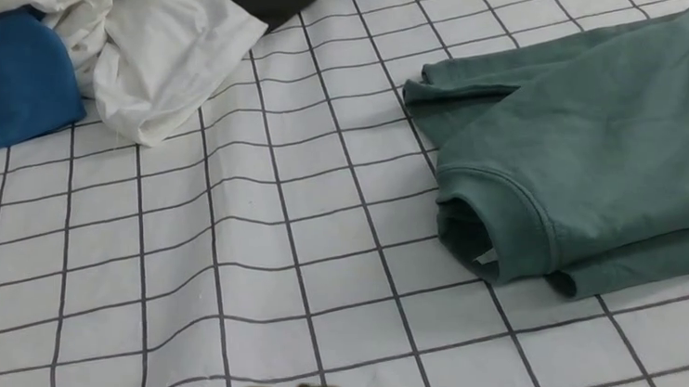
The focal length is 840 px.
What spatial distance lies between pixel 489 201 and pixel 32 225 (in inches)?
11.59

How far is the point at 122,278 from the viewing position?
483mm

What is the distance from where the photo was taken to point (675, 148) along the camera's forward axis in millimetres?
473

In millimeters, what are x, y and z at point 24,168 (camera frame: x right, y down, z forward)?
(-227, -18, 582)

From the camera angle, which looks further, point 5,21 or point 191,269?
point 5,21

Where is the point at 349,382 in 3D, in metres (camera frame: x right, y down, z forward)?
(0.003, 0.093, 0.407)

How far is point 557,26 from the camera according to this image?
64.9 cm

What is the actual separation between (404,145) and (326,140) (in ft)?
0.173

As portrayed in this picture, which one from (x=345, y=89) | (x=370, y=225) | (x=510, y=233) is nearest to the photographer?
(x=510, y=233)

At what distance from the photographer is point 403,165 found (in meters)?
0.535

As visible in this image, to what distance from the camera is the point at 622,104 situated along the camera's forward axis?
20.01 inches

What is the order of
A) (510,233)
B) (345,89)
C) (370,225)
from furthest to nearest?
(345,89)
(370,225)
(510,233)

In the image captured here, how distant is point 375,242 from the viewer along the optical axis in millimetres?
483

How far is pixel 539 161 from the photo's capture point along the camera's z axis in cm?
45.9

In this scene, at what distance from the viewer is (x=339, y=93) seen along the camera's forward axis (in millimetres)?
608

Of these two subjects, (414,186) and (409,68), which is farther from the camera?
(409,68)

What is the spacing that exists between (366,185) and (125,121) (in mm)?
183

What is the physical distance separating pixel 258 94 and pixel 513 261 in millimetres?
268

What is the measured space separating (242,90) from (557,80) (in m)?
0.222

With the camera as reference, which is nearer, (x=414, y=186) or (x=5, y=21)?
(x=414, y=186)

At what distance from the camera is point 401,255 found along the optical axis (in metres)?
0.473

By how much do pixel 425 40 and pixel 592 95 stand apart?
0.569ft

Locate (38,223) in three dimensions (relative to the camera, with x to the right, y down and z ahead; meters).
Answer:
(-0.199, 0.019, 0.532)
